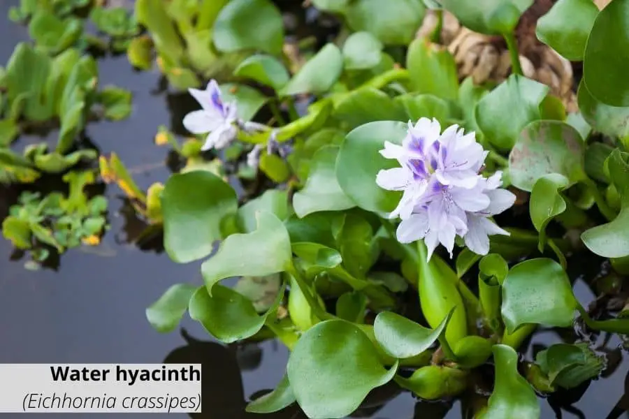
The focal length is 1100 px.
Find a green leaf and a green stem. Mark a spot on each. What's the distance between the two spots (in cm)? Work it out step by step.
Green leaf: pixel (228, 313), depth ≈ 84.6 cm
Green stem: pixel (307, 294), depth ≈ 83.7 cm
Difference in the image plane ≈ 6.3 cm
Depth difference = 84.6 - 83.7 = 0.9 cm
Total distance = √(difference in the image plane² + depth difference²) = √(6.3² + 0.9²) = 6.4 cm
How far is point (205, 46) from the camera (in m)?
1.11
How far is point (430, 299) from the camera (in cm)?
83.9
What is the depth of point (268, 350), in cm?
91.8
